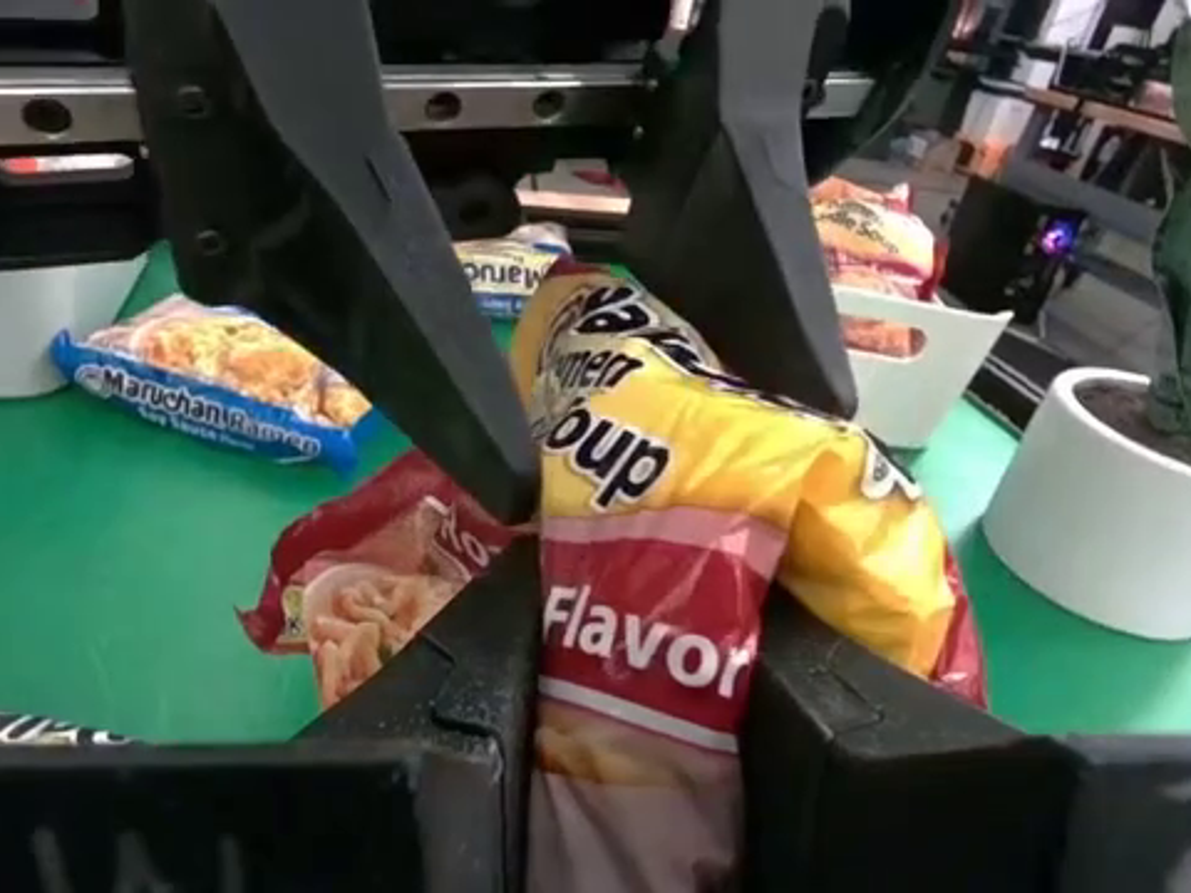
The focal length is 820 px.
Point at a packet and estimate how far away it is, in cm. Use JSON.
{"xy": [189, 363], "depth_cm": 32.3}
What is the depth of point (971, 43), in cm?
443.4
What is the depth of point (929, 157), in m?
4.86
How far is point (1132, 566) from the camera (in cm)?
31.1
